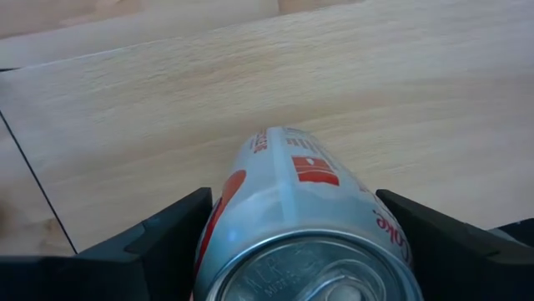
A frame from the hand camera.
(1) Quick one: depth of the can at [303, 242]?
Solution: 0.063 m
